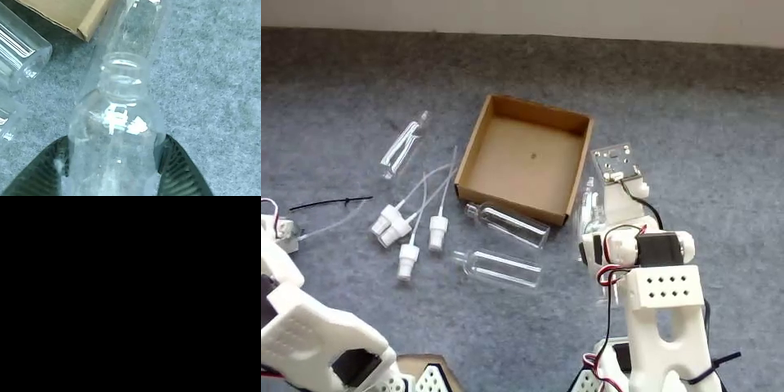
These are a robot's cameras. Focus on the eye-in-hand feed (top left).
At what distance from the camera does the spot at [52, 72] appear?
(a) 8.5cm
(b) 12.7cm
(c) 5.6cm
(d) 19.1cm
(d)
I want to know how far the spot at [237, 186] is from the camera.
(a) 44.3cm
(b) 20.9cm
(b)
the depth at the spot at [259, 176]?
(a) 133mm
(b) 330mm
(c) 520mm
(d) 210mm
(d)
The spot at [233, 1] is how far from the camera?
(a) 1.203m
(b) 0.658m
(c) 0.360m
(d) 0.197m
(d)
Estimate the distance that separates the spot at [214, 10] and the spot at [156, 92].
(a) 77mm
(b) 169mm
(a)
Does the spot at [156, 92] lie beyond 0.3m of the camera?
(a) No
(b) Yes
(a)
